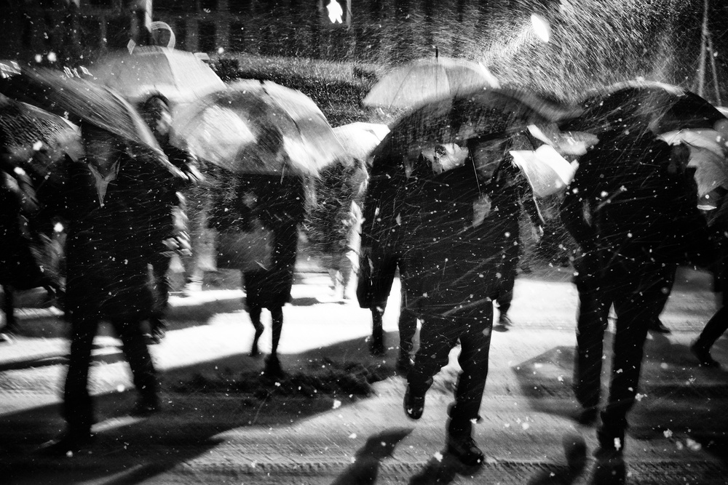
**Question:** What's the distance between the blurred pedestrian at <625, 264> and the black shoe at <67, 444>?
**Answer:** Approximately 3.15 m

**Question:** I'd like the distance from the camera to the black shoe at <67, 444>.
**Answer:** Approximately 2.19 m

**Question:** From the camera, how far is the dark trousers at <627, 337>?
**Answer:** Approximately 2.28 m

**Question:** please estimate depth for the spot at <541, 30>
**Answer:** Approximately 2.13 m

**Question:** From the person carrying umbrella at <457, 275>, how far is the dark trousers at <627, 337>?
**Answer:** Approximately 1.03 m

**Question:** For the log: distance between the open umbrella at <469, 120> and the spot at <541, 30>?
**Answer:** Approximately 0.62 m

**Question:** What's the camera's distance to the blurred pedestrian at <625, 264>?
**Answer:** Approximately 2.23 m

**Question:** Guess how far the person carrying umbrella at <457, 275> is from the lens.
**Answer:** Approximately 2.20 m

